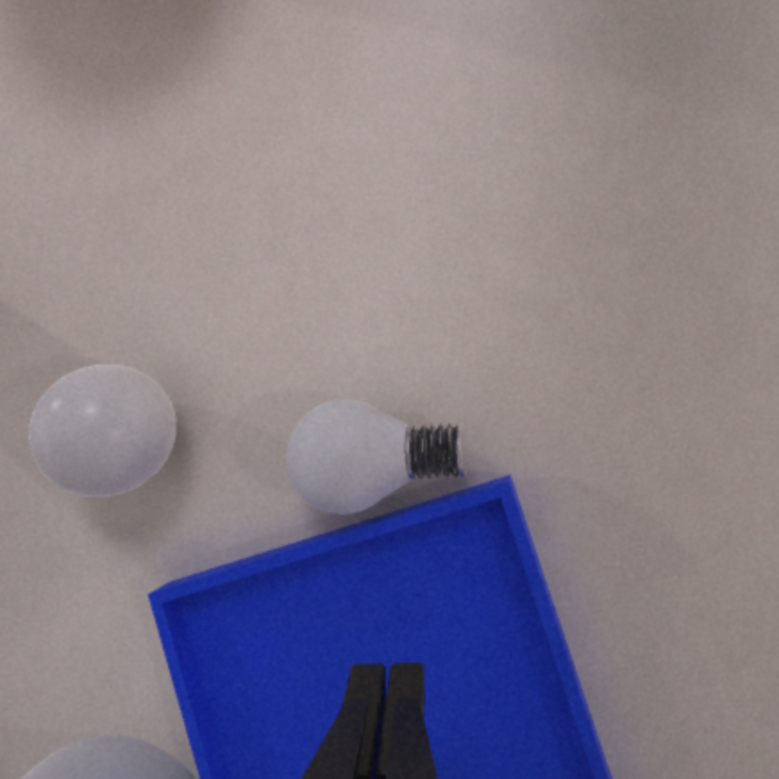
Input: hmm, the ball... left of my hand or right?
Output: Left
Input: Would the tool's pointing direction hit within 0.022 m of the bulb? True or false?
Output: False
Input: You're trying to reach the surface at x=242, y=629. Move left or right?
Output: Left
